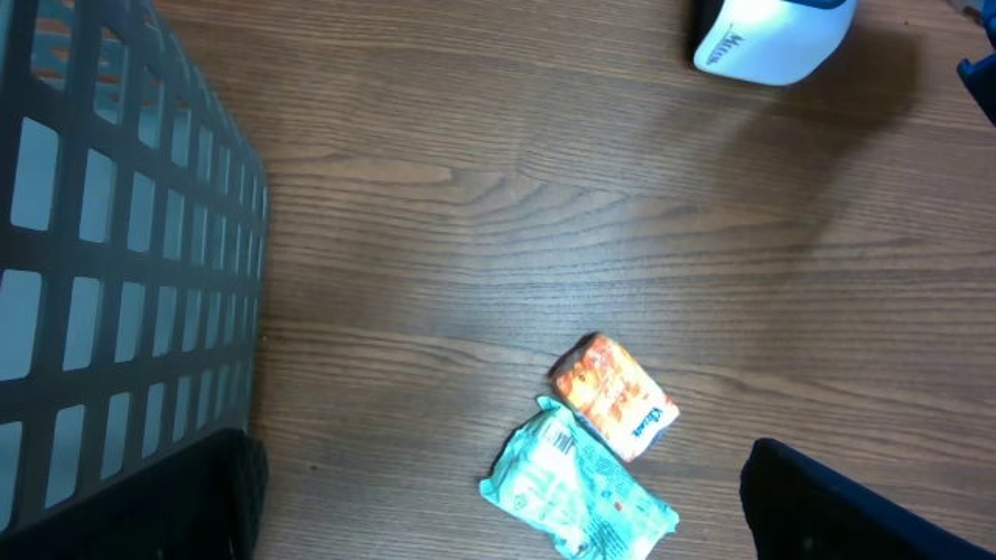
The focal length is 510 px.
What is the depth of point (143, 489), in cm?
6.8
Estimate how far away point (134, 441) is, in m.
0.17
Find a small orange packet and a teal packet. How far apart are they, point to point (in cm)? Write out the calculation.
Small orange packet: pixel (603, 383), depth ≈ 33.8 cm
Teal packet: pixel (562, 484), depth ≈ 33.6 cm
Gap in the image plane ≈ 7.2 cm
Depth gap = 33.8 − 33.6 = 0.2 cm
Straight-line distance = √(gap in the image plane² + depth gap²) = √(7.2² + 0.2²) = 7.2 cm
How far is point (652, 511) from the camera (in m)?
0.34
